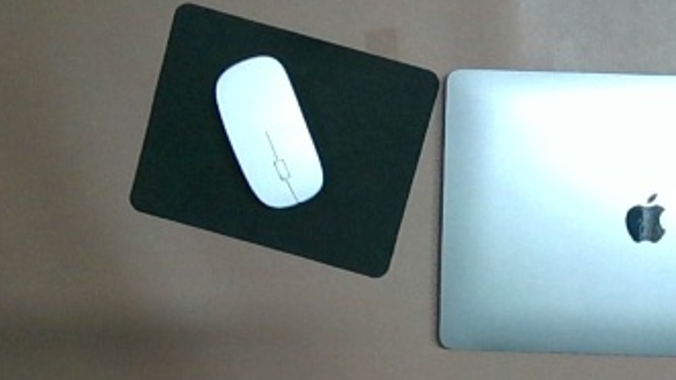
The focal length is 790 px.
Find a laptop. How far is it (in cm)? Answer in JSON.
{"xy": [630, 215], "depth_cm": 59.7}
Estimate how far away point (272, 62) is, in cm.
58.9
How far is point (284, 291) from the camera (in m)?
0.618
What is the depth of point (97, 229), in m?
0.617
